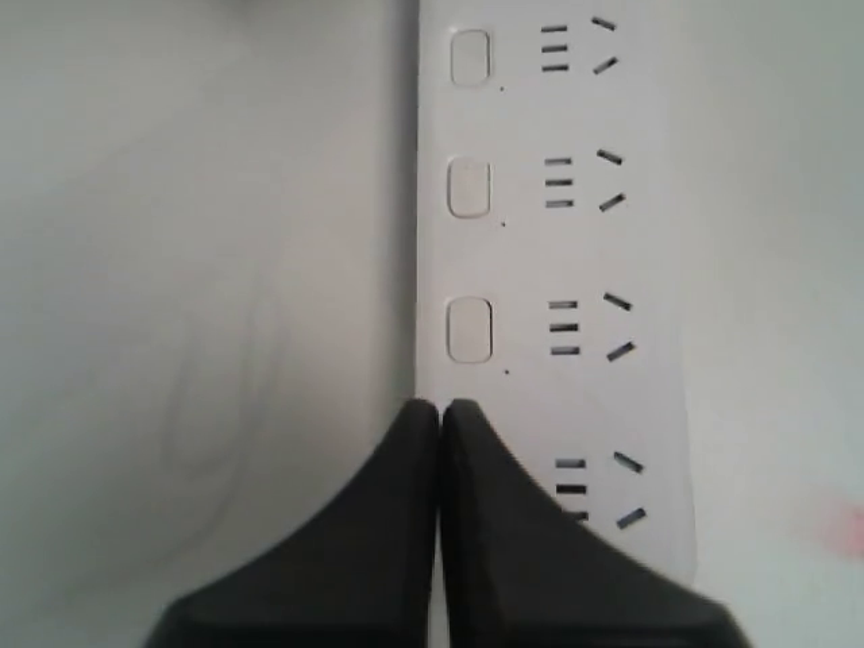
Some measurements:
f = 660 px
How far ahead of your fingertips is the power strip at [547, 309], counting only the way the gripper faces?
6.0 cm forward.
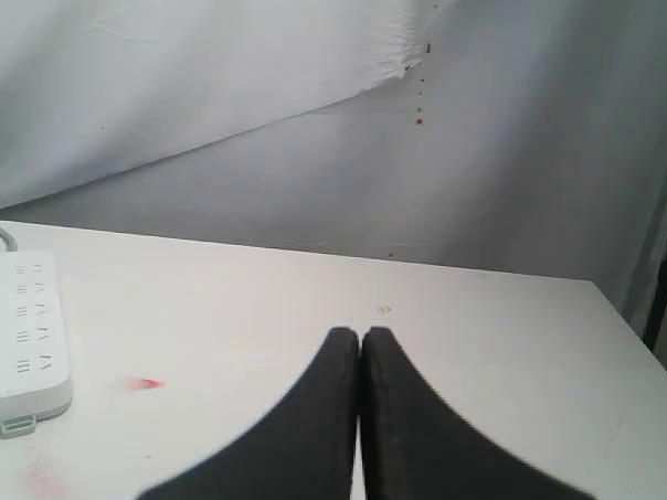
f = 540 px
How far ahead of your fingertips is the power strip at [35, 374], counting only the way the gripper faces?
24.1 cm forward.
